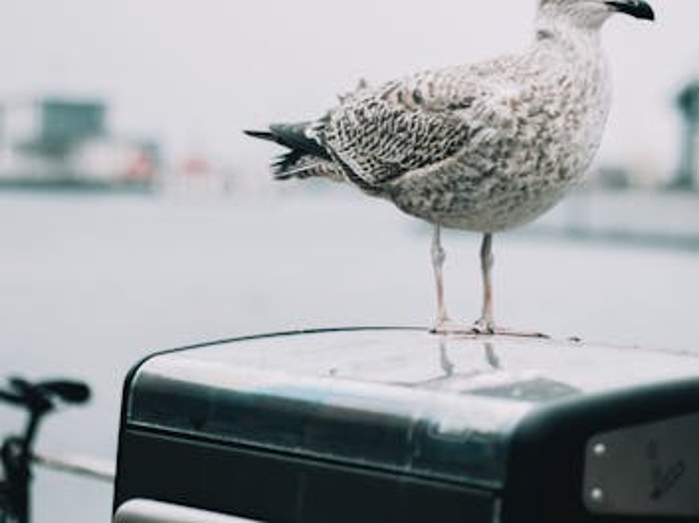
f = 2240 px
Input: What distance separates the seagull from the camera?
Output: 2.68 meters
